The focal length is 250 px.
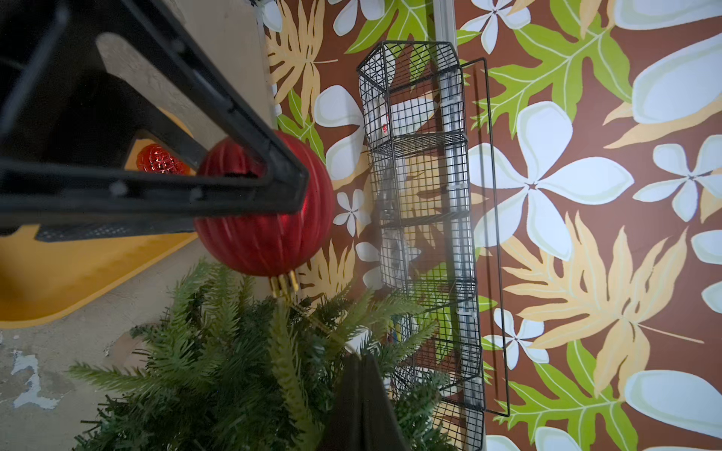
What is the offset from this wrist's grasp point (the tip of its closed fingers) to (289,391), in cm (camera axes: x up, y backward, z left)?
(-2.7, -3.1, 3.5)

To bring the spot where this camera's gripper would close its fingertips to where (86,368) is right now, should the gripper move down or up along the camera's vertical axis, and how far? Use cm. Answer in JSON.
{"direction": "down", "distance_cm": 3.2}

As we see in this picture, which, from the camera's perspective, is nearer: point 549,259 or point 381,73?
point 549,259

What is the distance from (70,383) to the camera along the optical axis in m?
0.282

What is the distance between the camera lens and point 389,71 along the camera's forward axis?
0.482 metres

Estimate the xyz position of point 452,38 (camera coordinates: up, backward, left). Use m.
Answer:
(0.276, -0.404, -0.149)

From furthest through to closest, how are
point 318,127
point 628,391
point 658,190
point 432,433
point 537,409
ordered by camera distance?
point 318,127 → point 537,409 → point 628,391 → point 658,190 → point 432,433

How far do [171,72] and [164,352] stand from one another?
17.6cm

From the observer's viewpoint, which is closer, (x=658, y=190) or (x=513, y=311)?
(x=658, y=190)

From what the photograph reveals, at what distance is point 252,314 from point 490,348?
439 mm

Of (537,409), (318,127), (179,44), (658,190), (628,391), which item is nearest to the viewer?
(179,44)

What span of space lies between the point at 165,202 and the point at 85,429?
418 mm

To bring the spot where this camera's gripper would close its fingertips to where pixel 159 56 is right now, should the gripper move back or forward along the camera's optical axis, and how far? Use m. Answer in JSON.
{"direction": "back", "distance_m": 0.031}

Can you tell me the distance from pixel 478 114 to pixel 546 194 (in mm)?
161

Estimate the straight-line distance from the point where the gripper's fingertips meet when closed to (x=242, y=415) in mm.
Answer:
125

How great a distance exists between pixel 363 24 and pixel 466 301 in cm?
52.5

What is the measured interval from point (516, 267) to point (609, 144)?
0.206 metres

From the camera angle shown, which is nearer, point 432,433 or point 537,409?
point 432,433

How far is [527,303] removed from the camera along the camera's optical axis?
427 millimetres

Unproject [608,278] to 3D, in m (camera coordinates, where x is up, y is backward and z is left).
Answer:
(-0.075, -0.374, -0.369)

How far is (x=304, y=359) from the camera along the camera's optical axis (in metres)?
0.154

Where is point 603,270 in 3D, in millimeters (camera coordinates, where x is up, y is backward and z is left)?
(-64, -376, -363)

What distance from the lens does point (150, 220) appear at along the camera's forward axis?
0.206ft

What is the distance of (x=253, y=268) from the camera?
0.313ft

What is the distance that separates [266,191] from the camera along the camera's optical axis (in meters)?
0.080

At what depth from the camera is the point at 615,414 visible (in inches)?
15.42

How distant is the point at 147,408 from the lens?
0.554 feet
